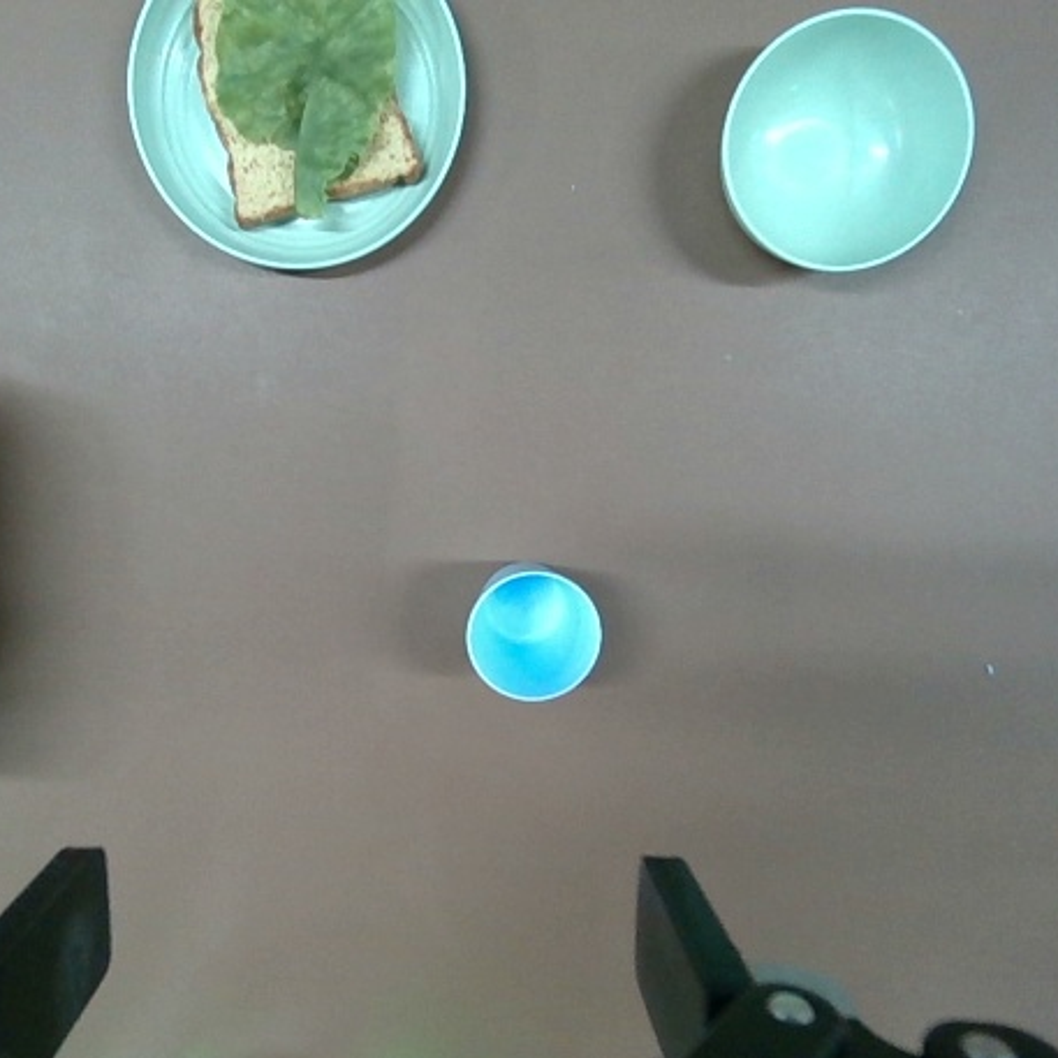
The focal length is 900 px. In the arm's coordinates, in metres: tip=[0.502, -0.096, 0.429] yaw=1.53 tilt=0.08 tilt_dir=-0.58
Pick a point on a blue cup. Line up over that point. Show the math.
Blue cup: pixel (533, 635)
Going straight down, the gripper lands at: (441, 558)
Gap right in the picture ≈ 0.060 m
Gap up in the picture ≈ -0.050 m
Picture right, in the arm's axes = (cos(yaw), sin(yaw)) = (cos(1.53), sin(1.53)) = (0.041, 0.999)
Picture up, in the arm's axes = (-sin(yaw), cos(yaw)) = (-0.999, 0.041)
Move = gap right × picture right + gap up × picture up = 0.060 × (0.041, 0.999) + (-0.050) × (-0.999, 0.041) = (0.052, 0.058) m
Target = tip + move = (0.502, -0.096) + (0.052, 0.058) = (0.554, -0.038) m
Length of the move = √(0.052² + 0.058²) = 0.078 m
Lined up before the move (within 0.02 m)? 0.078 ≥ 0.02, so no
